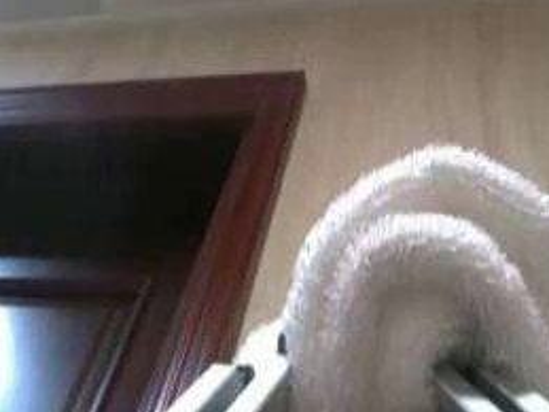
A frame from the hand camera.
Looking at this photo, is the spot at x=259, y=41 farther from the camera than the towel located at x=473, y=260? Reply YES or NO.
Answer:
YES
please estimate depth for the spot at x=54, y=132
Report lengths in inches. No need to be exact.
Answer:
41 in
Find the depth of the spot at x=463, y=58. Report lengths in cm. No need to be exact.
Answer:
101 cm
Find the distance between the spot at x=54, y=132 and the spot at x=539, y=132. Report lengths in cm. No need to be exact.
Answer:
69 cm
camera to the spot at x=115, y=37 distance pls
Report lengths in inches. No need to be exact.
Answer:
50 in
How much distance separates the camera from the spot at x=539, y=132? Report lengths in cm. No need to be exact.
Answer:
84 cm
